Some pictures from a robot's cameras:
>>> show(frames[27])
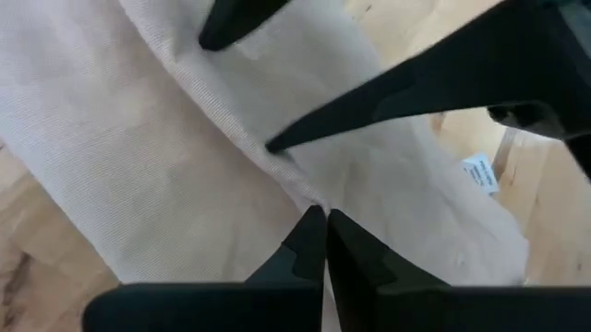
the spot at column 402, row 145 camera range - 15.5 centimetres
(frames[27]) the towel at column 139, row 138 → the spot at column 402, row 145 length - 12.1 centimetres
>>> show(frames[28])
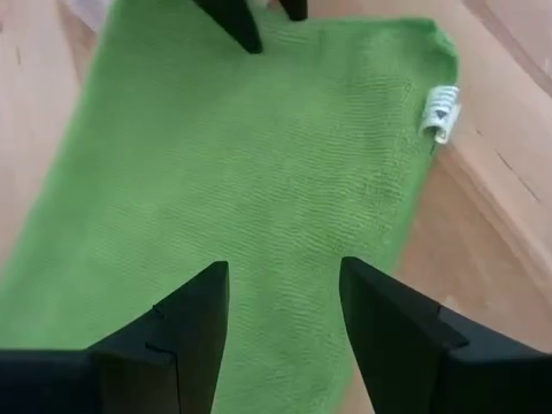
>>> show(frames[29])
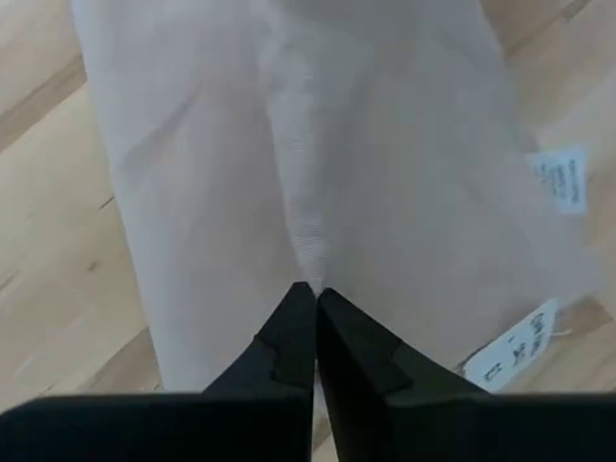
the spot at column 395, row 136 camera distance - 16.3 centimetres
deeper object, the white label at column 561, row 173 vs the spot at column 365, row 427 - the white label at column 561, row 173
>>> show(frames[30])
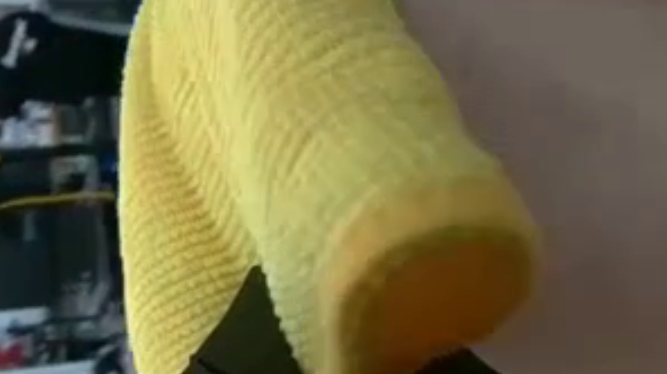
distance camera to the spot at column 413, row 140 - 7.7 centimetres
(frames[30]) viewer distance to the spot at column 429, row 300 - 7.5 centimetres
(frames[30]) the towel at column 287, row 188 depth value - 8.0 centimetres
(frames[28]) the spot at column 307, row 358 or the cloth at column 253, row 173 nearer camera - the spot at column 307, row 358
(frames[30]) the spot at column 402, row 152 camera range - 7.6 centimetres
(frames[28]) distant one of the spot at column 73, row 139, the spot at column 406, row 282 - the spot at column 73, row 139
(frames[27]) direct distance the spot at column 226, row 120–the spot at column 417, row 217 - 10.7 centimetres
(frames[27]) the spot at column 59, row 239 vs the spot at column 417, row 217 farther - the spot at column 417, row 217
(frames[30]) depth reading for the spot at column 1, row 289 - 269.8 centimetres
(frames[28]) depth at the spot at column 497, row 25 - 20.1 centimetres
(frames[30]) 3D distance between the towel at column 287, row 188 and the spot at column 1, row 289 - 294.3 centimetres
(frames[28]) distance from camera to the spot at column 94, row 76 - 21.8 centimetres
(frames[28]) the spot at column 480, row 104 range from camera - 18.8 centimetres
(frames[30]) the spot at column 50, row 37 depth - 319.8 centimetres
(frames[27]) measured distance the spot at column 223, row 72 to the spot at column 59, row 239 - 8.2 centimetres
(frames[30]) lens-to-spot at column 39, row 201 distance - 276.5 centimetres
